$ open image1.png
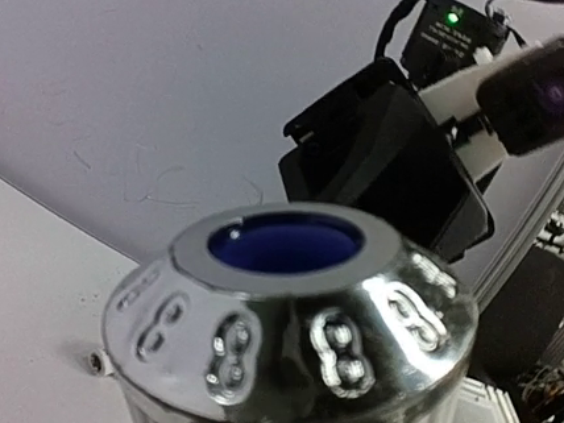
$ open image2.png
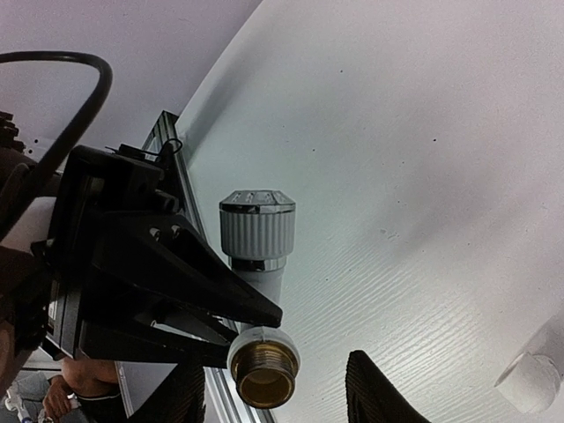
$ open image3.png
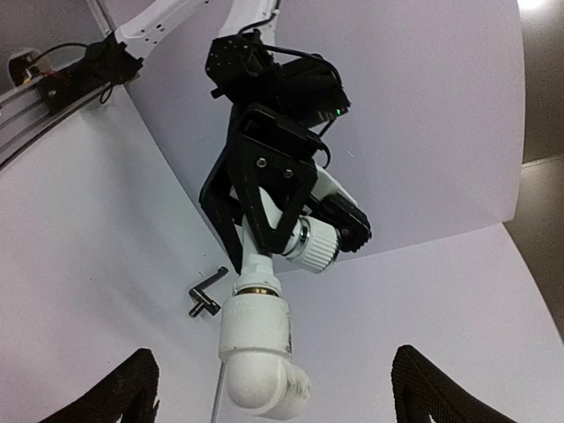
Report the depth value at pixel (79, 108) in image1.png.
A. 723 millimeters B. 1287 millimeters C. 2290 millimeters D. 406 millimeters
A.
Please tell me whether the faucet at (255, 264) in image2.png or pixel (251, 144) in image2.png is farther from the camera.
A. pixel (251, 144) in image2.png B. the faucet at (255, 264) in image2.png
A.
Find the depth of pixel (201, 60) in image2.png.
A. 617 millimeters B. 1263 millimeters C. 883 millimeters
A.
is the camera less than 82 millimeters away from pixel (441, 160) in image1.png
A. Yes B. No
B.
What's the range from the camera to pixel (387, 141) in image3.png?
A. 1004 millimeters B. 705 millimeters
B.
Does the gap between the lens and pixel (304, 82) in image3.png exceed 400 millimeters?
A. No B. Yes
A.
